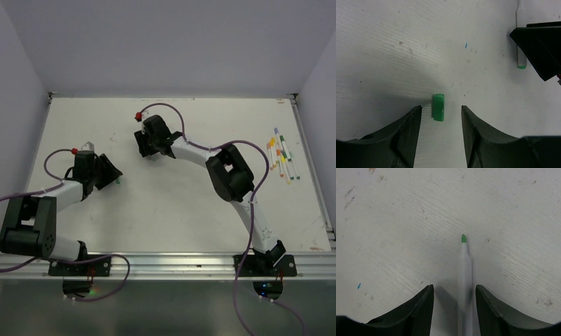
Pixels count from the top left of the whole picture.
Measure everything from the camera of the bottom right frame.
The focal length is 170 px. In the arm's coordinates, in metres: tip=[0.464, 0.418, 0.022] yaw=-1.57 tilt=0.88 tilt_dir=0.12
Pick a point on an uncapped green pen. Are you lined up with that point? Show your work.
Uncapped green pen: at (465, 270)
Going straight down, the gripper lands at: (455, 279)
Error right in the picture ≈ 0.010 m
Error up in the picture ≈ 0.009 m
Picture right, in the arm's axes = (cos(yaw), sin(yaw)) = (cos(-1.57), sin(-1.57)) = (0.001, -1.000)
Picture up, in the arm's axes = (-sin(yaw), cos(yaw)) = (1.000, 0.001)
Move = error right · picture right + error up · picture up = 0.010 · (0.001, -1.000) + 0.009 · (1.000, 0.001) = (0.009, -0.010) m
New position = tip + move = (0.464, 0.418) + (0.009, -0.010) = (0.473, 0.408) m
Distance to move = √(0.009² + (-0.010)²) = 0.013 m
Lined up (within 0.02 m)? 0.013 < 0.02, so yes
